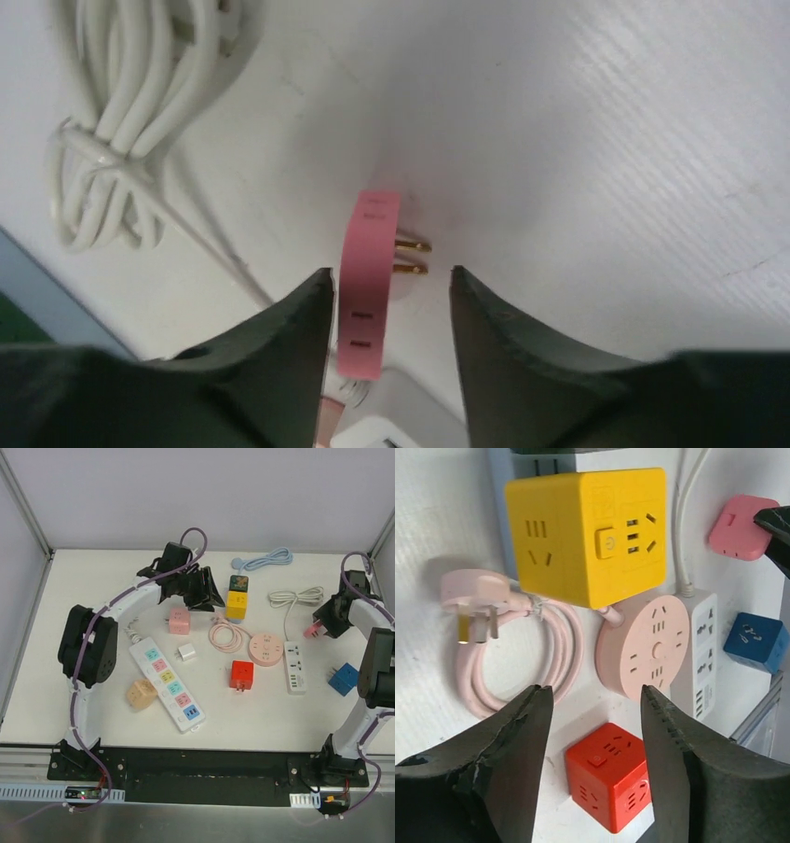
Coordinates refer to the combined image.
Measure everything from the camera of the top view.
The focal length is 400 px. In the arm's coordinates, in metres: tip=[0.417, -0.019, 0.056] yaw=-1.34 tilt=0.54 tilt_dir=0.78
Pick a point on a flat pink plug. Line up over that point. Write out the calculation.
Flat pink plug: at (369, 280)
Spot straight below the gripper: (390, 272)
Offset right in the picture ~ -0.001 m
Offset up in the picture ~ 0.009 m
Picture right, in the arm's axes = (cos(yaw), sin(yaw)) = (cos(-1.34), sin(-1.34)) = (0.229, -0.973)
Picture up, in the arm's axes = (-sin(yaw), cos(yaw)) = (0.973, 0.229)
Move = offset right * picture right + offset up * picture up = -0.001 * (0.229, -0.973) + 0.009 * (0.973, 0.229) = (0.009, 0.003) m
Target = tip + move = (0.417, -0.019) + (0.009, 0.003) = (0.426, -0.016) m
Length of the move = sqrt(0.009**2 + 0.003**2) = 0.009 m
Already lined up (within 0.02 m)? 0.009 < 0.02, so yes
